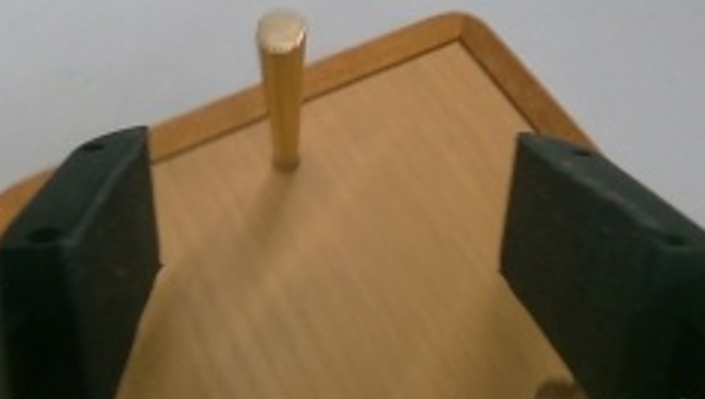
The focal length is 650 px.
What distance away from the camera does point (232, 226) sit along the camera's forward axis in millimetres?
131

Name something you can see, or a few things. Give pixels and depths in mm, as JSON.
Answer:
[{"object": "thin wooden peg", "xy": [283, 91], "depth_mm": 110}]

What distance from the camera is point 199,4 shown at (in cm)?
18.3

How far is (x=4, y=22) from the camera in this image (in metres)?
0.171

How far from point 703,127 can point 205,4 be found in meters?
0.139

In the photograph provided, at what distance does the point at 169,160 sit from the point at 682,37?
15.2cm

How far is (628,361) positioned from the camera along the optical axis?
0.271ft

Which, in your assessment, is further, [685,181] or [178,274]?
[685,181]

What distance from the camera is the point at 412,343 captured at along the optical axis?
0.407 feet

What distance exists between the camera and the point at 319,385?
118 millimetres

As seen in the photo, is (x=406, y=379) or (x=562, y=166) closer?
(x=562, y=166)

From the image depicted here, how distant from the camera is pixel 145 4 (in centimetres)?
18.0

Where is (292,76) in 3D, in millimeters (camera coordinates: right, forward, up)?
(-10, 106, 20)

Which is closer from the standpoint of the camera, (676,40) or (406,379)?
(406,379)

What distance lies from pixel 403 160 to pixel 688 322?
73 mm

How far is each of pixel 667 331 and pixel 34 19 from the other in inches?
6.65

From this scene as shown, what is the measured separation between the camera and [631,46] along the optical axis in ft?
0.632

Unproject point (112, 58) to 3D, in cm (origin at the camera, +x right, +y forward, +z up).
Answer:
(-6.5, 17.0, 3.8)
